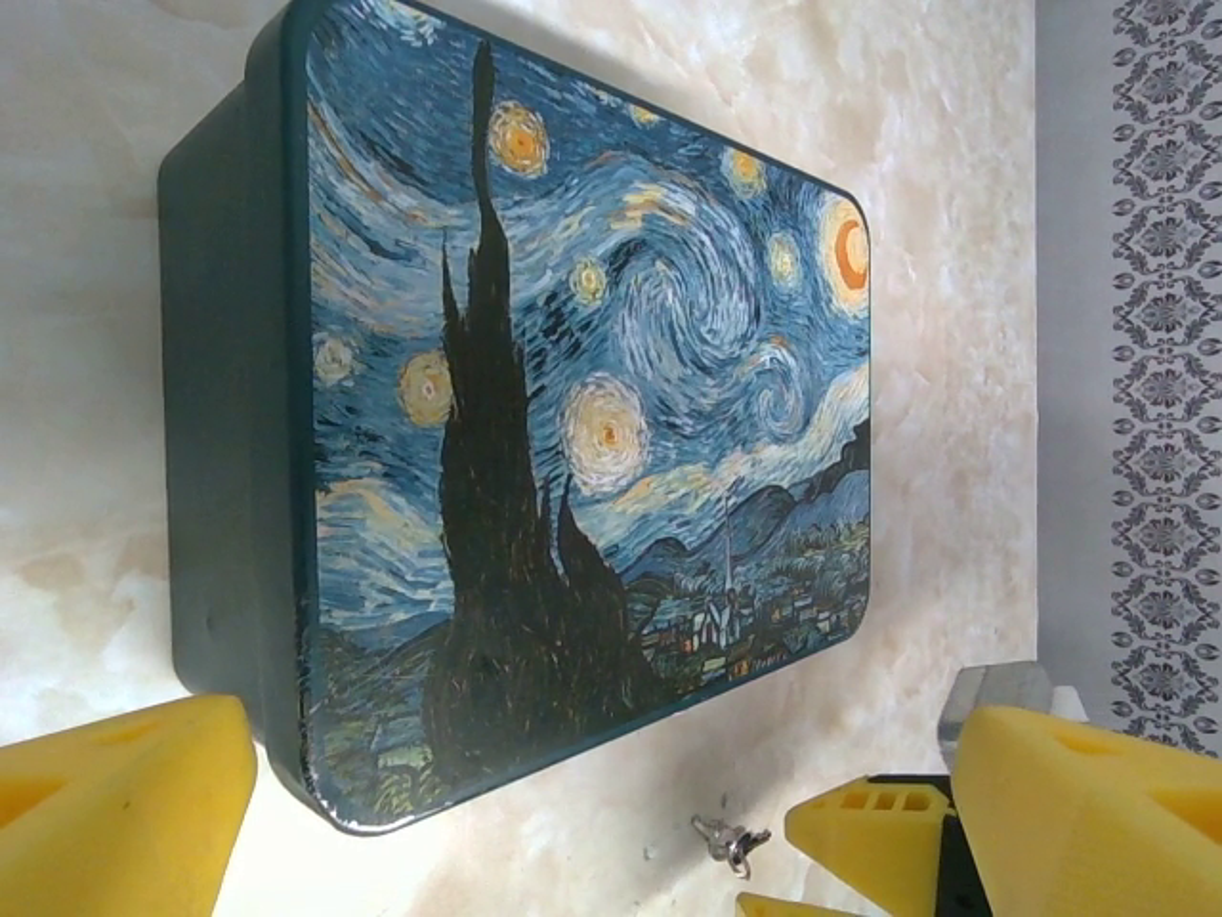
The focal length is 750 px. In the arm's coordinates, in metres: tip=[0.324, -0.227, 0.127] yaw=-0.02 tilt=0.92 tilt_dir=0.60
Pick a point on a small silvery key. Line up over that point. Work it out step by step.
Small silvery key: pixel (732, 841)
Spot straight below the gripper: (427, 681)
Gap right in the picture ≈ 0.191 m
Gap up in the picture ≈ -0.112 m
Picture right, in the arm's axes = (cos(yaw), sin(yaw)) = (cos(-0.02), sin(-0.02)) = (1.000, -0.020)
Picture up, in the arm's axes = (-sin(yaw), cos(yaw)) = (0.020, 1.000)
Move = gap right × picture right + gap up × picture up = 0.191 × (1.000, -0.020) + (-0.112) × (0.020, 1.000) = (0.189, -0.116) m
Target = tip + move = (0.324, -0.227) + (0.189, -0.116) = (0.513, -0.343) m
Distance to move = √(0.189² + (-0.116)²) = 0.222 m
Lined up before moving (within 0.02 m)? 0.222 ≥ 0.02, so no
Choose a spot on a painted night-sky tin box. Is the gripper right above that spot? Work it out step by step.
Painted night-sky tin box: pixel (520, 342)
Spot straight below the gripper: (427, 681)
Gap right in the picture ≈ 0.017 m
Gap up in the picture ≈ 0.056 m
Picture right, in the arm's axes = (cos(yaw), sin(yaw)) = (cos(-0.02), sin(-0.02)) = (1.000, -0.020)
Picture up, in the arm's axes = (-sin(yaw), cos(yaw)) = (0.020, 1.000)
Move = gap right × picture right + gap up × picture up = 0.017 × (1.000, -0.020) + 0.056 × (0.020, 1.000) = (0.018, 0.056) m
Target = tip + move = (0.324, -0.227) + (0.018, 0.056) = (0.342, -0.171) m
Distance to move = √(0.018² + 0.056²) = 0.059 m
Lined up (within 0.02 m)? 0.059 ≥ 0.02, so no
